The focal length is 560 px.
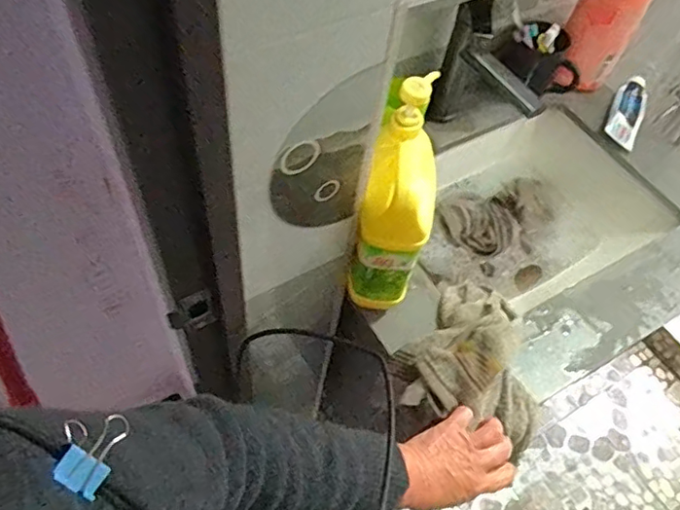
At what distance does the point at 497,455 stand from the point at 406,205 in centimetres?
28.4

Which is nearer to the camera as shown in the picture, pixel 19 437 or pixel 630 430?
pixel 19 437

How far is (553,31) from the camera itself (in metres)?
0.813

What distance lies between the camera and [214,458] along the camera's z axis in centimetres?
36.5

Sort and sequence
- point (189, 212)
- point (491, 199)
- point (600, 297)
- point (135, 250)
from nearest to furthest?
point (189, 212)
point (600, 297)
point (135, 250)
point (491, 199)

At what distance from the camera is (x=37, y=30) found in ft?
1.117

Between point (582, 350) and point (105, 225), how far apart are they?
0.635m

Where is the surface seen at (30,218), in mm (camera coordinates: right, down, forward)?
(-373, -44, 663)

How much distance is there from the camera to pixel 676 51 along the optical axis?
136.2 centimetres

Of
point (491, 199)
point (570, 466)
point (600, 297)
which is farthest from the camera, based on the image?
point (570, 466)

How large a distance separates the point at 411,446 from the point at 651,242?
485mm

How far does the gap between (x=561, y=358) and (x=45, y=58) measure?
2.010 ft

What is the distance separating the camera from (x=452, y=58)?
2.731ft

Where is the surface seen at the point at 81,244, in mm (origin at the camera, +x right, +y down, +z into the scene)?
(-355, -14, 758)

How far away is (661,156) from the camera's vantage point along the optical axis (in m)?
0.939

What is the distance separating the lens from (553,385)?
0.670 m

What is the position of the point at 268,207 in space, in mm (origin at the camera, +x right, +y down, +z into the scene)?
(-62, -40, 478)

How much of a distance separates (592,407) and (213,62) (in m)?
1.485

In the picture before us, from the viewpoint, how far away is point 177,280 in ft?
1.472

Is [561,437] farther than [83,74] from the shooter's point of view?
Yes

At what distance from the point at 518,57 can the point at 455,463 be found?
2.080 feet

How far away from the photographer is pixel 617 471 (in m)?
1.423
